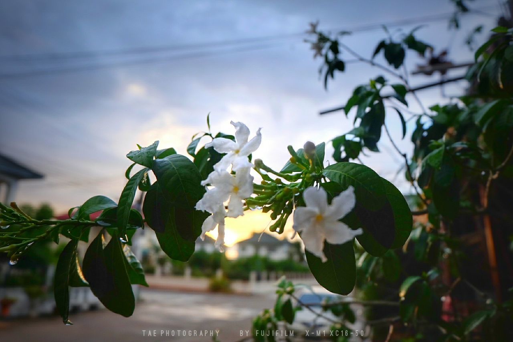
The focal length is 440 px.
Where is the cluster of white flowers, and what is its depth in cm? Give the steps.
Position in the image: (229, 181)
Endpoints: (215, 245), (244, 124)
Apparent span = √((244 − 215)² + (245 − 124)²) = 124 px
Real span ≈ 8.2 cm
Depth = focal length × real span ÷ apparent span = 440 × 8.2 ÷ 124 = 29.1 cm
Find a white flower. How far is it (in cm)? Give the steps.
Position in the image: (324, 219)
Endpoints: (310, 251), (349, 186)
Apparent span = √((349 − 310)² + (251 − 186)²) = 76 px
Real span ≈ 4.4 cm
Depth = focal length × real span ÷ apparent span = 440 × 4.4 ÷ 76 = 25.5 cm
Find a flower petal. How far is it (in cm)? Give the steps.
Position in the image: (340, 232)
Endpoints: (324, 231), (362, 233)
Apparent span = √((362 − 324)² + (233 − 231)²) = 38 px
Real span ≈ 2.2 cm
Depth = focal length × real span ÷ apparent span = 440 × 2.2 ÷ 38 = 25.5 cm
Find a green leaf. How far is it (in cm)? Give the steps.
Position in the image: (366, 205)
Endpoints: (346, 162), (386, 250)
Apparent span = √((386 − 346)² + (250 − 162)²) = 97 px
Real span ≈ 6.8 cm
Depth = focal length × real span ÷ apparent span = 440 × 6.8 ÷ 97 = 30.8 cm
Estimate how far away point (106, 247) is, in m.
0.355
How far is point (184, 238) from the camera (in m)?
0.333
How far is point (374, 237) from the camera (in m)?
0.313
